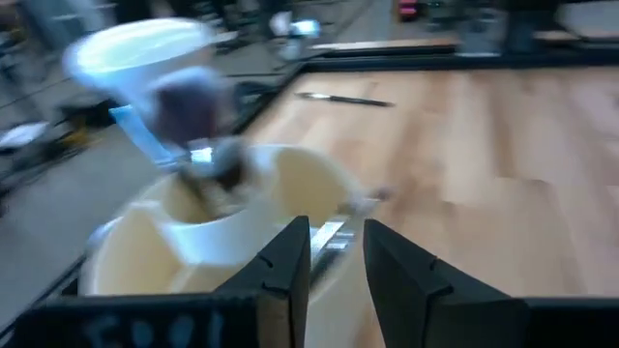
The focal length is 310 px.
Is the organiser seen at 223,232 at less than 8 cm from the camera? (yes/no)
No
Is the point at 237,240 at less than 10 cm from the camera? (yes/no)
No
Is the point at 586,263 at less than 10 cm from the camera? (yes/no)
No
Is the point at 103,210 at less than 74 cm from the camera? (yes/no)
No
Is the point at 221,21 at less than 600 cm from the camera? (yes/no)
Yes
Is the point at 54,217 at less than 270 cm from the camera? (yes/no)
Yes
